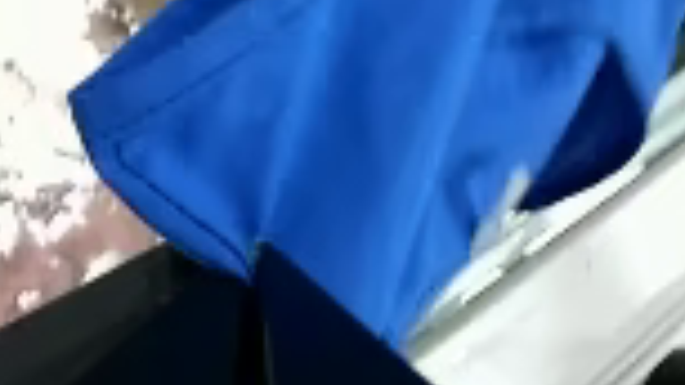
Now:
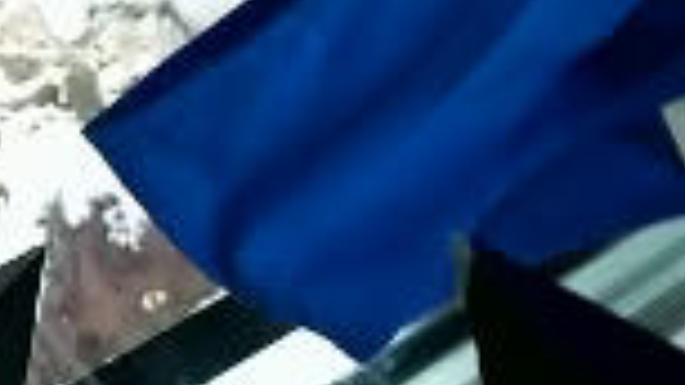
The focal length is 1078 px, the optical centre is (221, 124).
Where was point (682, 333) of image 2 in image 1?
[409, 351]
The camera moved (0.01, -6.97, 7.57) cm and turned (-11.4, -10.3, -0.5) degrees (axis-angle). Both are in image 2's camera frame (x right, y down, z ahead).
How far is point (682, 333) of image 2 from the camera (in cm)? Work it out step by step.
Same point in image 1: (409, 351)
Lens distortion: small
Corrected for the turn = (409, 351) rotated by (11.4, 10.3, 0.5) degrees = (610, 141)
Disparity in y = 141 - 333 = -192 px
Pixels from centre = 141 - 124 = 17 px
Depth = (focal length × move down - pixels from centre × move ahead) / disparity = (1078 × (-6.97) - 17 × 7.57) / (-192) = (-7513.66 - 128.69) / (-192) = -7642.35 / (-192) = 39.8 cm
